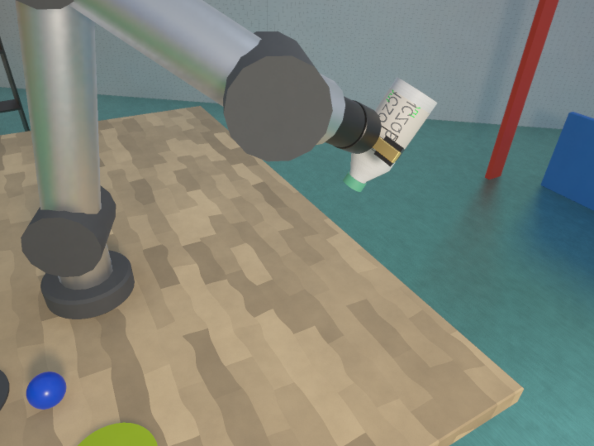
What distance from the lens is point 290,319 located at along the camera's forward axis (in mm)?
620

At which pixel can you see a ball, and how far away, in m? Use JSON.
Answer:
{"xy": [45, 390], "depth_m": 0.471}

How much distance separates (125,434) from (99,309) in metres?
0.194

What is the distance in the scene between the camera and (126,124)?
120.1 centimetres

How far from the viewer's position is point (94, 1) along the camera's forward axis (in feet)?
1.291

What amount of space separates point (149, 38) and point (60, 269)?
329mm

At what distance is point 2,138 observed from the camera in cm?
109.6

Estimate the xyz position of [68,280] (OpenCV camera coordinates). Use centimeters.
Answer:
(-31.2, 7.8, 59.5)

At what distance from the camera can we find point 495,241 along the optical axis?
2.245 metres

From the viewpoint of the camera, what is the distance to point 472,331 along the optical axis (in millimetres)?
1726

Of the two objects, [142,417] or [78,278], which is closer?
[142,417]

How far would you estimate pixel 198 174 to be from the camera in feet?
3.197

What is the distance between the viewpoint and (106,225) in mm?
586

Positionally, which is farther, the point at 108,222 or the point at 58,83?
the point at 108,222

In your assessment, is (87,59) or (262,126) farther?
(87,59)

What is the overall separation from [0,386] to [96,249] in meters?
0.188

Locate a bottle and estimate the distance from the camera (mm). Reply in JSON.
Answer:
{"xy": [396, 124], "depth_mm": 549}

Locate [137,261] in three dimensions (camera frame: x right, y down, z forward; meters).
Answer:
(-0.260, 0.063, 0.713)

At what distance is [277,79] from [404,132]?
244 mm
